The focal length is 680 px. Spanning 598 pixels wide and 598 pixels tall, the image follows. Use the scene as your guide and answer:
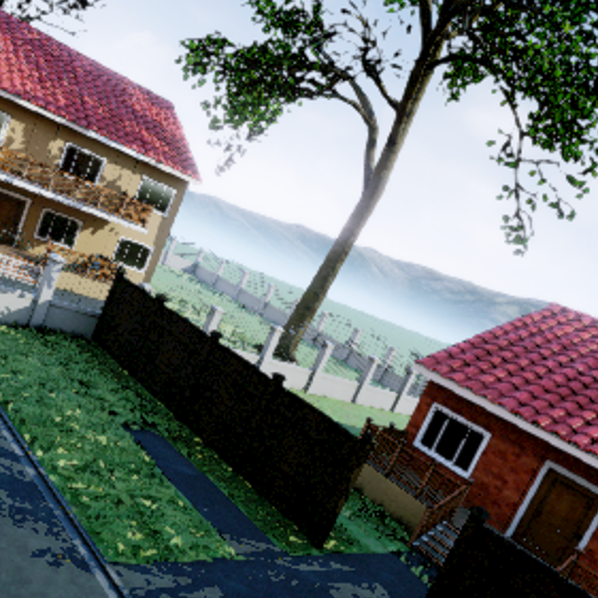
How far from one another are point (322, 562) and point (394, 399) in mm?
20789

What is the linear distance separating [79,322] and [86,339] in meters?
0.64

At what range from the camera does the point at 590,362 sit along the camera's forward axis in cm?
1985

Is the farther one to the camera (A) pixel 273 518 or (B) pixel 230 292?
(B) pixel 230 292

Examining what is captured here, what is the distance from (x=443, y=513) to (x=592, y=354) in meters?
7.38

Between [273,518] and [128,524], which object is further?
[273,518]

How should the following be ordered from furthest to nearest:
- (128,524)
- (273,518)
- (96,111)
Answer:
(96,111) → (273,518) → (128,524)

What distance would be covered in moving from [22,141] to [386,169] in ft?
55.5

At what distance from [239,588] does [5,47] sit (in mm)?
26395

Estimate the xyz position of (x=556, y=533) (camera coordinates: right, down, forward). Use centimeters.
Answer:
(622, 580, 1679)

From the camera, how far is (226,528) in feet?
41.7

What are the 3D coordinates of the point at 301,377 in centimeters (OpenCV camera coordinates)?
(-3, 346, 2881)

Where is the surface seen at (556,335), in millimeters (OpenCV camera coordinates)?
(7653, 1232, 21463)

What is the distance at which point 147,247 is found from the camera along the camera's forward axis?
33738 mm

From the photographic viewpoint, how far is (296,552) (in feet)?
42.8

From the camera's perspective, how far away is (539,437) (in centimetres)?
1771

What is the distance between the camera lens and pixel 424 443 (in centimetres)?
1988

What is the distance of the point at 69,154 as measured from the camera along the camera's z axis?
98.1 feet

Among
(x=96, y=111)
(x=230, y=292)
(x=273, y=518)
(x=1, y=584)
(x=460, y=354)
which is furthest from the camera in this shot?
(x=230, y=292)

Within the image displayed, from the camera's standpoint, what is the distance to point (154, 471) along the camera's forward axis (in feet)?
45.1

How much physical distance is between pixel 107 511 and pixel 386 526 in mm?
7779

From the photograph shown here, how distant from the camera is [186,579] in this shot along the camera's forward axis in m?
10.3

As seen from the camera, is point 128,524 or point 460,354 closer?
point 128,524
